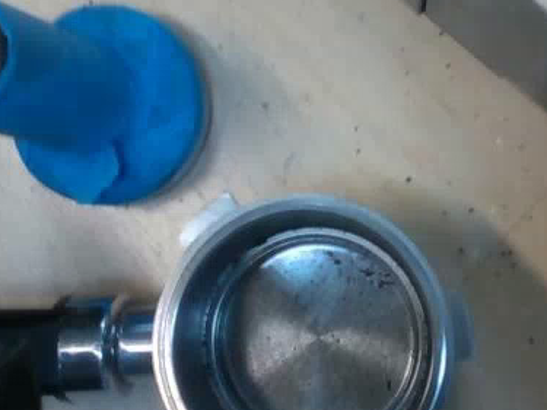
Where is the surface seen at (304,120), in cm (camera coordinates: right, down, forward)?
(0.7, -2.1, 21.7)

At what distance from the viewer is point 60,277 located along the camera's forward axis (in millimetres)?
233

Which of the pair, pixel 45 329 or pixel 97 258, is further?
pixel 97 258

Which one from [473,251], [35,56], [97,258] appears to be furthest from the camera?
[97,258]

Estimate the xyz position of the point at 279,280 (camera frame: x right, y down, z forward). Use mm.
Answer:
(1, 16, 193)

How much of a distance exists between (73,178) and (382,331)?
0.268 feet

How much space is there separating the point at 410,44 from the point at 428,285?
0.226ft

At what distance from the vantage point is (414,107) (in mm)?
210

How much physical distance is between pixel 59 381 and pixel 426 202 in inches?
3.65

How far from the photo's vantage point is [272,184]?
21.9 cm

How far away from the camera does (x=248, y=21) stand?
0.731 ft

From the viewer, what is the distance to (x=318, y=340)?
191 mm

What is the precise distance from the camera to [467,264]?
20.4 centimetres

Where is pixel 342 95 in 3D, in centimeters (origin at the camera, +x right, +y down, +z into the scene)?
(1.7, -2.7, 21.5)

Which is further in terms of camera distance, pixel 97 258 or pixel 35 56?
pixel 97 258

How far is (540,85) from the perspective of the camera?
0.186 meters

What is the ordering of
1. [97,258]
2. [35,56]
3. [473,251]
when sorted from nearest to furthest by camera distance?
[35,56] → [473,251] → [97,258]

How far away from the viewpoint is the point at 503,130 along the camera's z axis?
20.3 cm

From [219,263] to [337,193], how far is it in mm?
42

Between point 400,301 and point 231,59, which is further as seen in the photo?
point 231,59

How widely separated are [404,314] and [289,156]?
0.172ft

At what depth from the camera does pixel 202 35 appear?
22.6 cm

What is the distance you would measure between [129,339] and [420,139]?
0.081m
